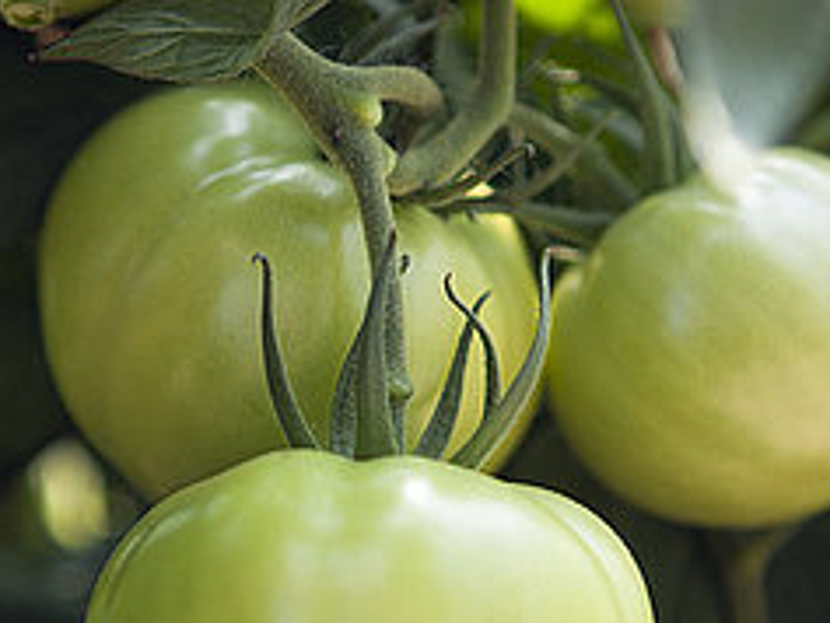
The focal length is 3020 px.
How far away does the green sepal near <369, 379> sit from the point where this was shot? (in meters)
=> Around 0.398 meters.
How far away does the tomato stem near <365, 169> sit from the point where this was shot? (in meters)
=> Around 0.406 meters.
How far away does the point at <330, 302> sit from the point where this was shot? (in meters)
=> Around 0.419 meters.
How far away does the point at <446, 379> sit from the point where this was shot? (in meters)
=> Around 0.418 meters.
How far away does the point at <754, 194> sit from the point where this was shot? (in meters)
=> Around 0.454 meters.
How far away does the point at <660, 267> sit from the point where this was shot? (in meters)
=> Around 0.450 meters.
